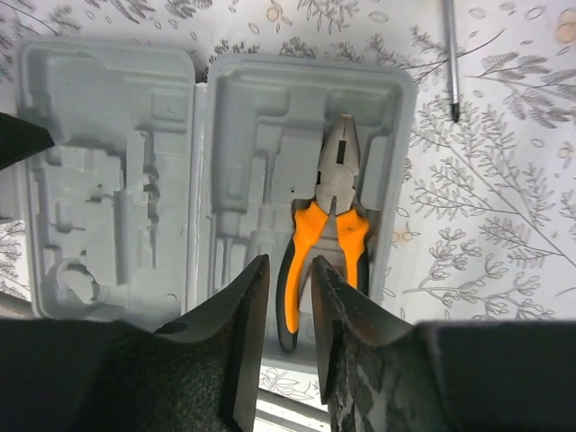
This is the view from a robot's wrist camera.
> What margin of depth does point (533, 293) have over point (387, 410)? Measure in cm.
about 18.4 cm
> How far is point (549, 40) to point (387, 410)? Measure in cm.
about 23.9 cm
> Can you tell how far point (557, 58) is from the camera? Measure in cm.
about 20.1 cm
